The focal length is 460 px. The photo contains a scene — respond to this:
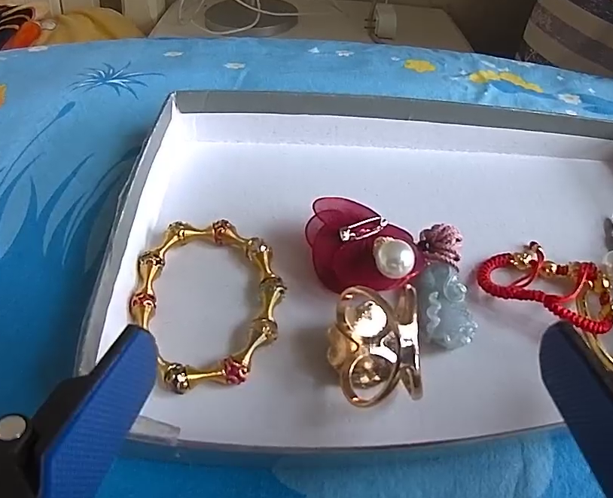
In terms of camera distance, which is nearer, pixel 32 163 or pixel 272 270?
pixel 272 270

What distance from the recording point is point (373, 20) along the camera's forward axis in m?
0.656

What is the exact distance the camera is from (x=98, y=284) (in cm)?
14.7

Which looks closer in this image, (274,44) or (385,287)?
(385,287)

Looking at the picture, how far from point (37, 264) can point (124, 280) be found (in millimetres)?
59

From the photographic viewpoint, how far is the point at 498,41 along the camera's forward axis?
815 mm

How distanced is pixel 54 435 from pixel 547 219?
235 millimetres

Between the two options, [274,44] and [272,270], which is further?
[274,44]

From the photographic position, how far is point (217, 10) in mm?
675

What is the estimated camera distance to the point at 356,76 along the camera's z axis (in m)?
0.289

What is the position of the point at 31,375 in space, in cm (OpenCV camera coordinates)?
(-10.9, 5.2, 15.7)

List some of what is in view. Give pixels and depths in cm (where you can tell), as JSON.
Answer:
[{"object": "red cord bracelet", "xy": [541, 294]}, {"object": "gold bamboo bangle", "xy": [206, 303]}, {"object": "pearl", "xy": [394, 257], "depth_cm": 16.2}, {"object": "pale jade pendant", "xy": [446, 314], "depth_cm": 17.1}, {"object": "shallow grey-rimmed white tray", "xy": [403, 107], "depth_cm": 23.6}, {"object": "wide gold ring", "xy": [376, 344]}]

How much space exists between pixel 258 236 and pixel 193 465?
0.102 m

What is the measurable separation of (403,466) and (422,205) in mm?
127

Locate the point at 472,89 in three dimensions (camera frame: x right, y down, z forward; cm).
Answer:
(11.6, -11.1, 29.6)

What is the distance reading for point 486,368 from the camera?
169 mm

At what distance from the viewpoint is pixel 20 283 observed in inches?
7.15

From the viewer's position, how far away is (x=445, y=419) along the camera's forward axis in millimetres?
156
